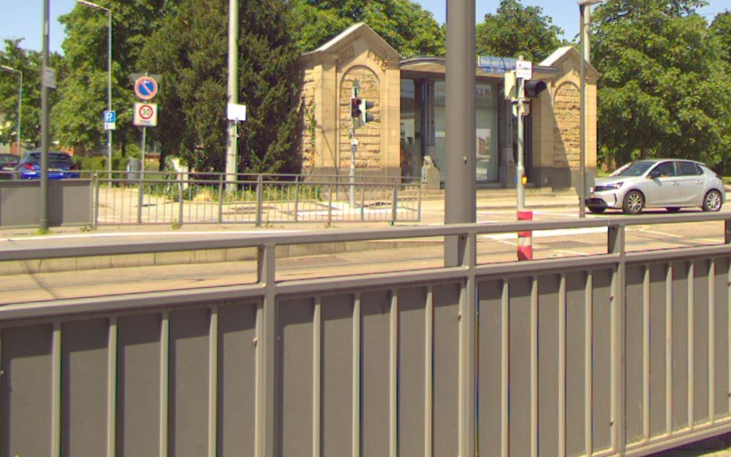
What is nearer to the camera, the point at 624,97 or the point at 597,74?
the point at 624,97

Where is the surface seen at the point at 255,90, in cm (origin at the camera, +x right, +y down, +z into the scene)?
(-335, -404, 2349)

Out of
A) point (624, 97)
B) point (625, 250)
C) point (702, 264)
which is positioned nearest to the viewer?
point (702, 264)

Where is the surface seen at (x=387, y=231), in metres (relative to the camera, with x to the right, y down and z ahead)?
(0.37, 0.04, 13.09)

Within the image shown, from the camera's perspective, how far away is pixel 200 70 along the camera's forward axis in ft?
80.6

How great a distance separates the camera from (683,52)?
32.1 meters

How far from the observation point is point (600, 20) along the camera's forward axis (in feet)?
111

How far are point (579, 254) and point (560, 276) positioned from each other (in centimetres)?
223

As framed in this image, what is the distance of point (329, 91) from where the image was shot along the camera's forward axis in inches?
935

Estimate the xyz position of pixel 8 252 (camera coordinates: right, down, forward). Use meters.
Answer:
(-4.36, 0.27, 9.63)

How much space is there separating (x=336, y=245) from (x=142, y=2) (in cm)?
2931

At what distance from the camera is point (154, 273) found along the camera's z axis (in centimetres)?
955

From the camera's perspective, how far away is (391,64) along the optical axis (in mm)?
24851

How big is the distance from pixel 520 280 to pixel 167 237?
4715 mm

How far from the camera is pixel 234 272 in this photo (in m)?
9.67

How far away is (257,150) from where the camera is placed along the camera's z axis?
988 inches

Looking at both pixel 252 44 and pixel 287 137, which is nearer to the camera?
pixel 252 44

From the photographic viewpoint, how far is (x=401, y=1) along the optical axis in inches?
1803

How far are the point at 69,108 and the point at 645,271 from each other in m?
32.2

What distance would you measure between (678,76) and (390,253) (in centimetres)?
2384

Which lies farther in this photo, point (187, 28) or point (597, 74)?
point (597, 74)

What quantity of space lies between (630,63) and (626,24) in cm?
169

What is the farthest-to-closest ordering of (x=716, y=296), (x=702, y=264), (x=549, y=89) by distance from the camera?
1. (x=549, y=89)
2. (x=702, y=264)
3. (x=716, y=296)
